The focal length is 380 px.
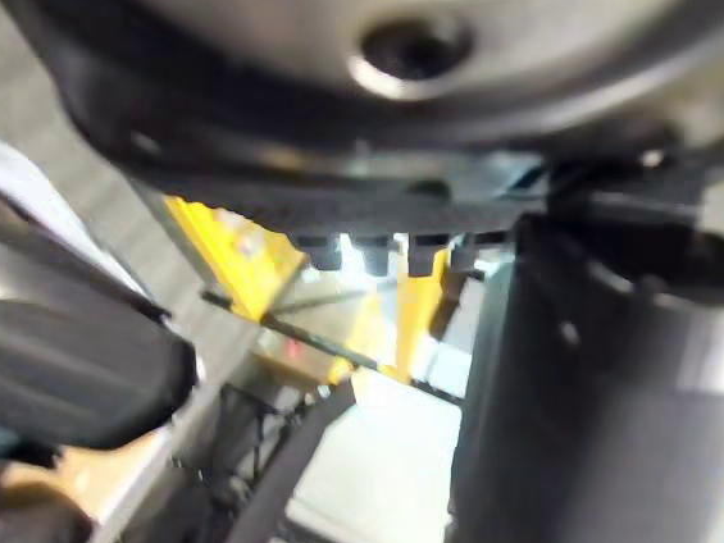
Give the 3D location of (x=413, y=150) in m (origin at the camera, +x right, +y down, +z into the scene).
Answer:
(0.006, -0.014, 0.046)

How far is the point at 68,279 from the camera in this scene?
11.31 inches

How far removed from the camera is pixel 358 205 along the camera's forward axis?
0.07m

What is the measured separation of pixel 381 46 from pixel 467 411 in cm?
5.7

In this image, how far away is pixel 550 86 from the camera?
0.04 metres

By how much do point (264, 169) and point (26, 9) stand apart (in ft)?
0.10

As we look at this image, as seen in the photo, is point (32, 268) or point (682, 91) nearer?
point (682, 91)

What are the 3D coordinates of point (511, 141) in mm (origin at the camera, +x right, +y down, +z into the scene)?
(17, -15, 44)

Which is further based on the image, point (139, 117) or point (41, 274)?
point (41, 274)

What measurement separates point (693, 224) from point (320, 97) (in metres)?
0.05

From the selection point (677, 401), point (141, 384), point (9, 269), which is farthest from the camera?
point (141, 384)

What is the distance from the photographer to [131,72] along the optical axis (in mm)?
45

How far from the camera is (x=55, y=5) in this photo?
43mm

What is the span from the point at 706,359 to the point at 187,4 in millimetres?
61

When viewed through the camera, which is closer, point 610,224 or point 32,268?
point 610,224

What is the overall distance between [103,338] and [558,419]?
0.36 meters

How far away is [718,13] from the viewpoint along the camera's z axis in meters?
0.03

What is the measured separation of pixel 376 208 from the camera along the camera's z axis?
0.218 feet

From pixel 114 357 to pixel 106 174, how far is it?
0.75 metres

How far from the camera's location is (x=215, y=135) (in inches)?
1.89

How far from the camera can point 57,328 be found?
28.5 cm

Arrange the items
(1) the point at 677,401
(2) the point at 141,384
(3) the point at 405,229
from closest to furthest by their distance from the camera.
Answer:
(1) the point at 677,401 → (3) the point at 405,229 → (2) the point at 141,384

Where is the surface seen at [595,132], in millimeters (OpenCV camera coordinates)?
(26, -16, 42)
